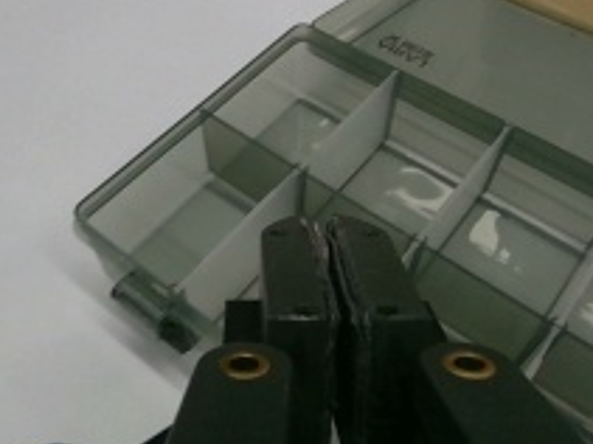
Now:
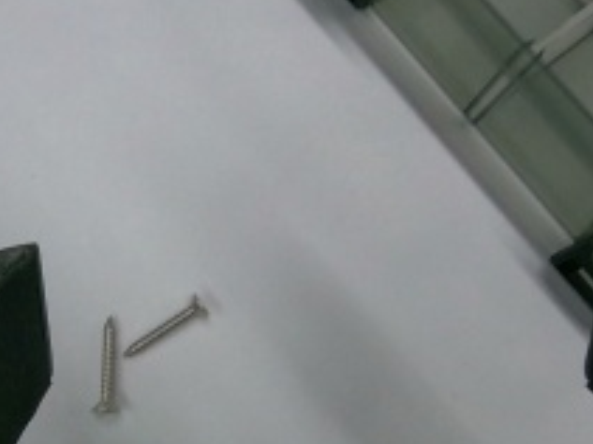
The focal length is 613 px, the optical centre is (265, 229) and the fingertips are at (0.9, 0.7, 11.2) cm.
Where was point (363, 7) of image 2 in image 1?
[184, 351]
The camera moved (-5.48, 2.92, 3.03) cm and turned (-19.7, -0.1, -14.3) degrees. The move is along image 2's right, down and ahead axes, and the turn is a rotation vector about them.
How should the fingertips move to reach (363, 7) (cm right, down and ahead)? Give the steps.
Same point in image 1: (184, 351)
Lens distortion: small
Without the rotation = (184, 351) rotated by (19.7, 0.1, 14.3) degrees = (184, 116)
Parallax in x = 184 - 363 = -179 px
Pixels from centre = 184 - 265 = -81 px
Depth = (focal length * move right - pixels from centre * move ahead) / parallax = (613 * (-5.48) - (-81) * 3.03) / (-179) = (-3359.24 - (-245.43)) / (-179) = -3113.81 / (-179) = 17.4 cm
Right of the camera = (x - centre x) * depth / focal length = (363 - 265) * 17.4 / 613 = 2.8 cm
Down from the camera = (y - centre y) * depth / focal length = (7 - 229) * 17.4 / 613 = -6.3 cm
From the fingertips = (right, down, depth) - fingertips = (2.8, -6.3, 17.4) - (0.9, 0.7, 11.2) = (1.9, -7.0, 6.2) cm
If I closed now, would that point be between the fingertips? no
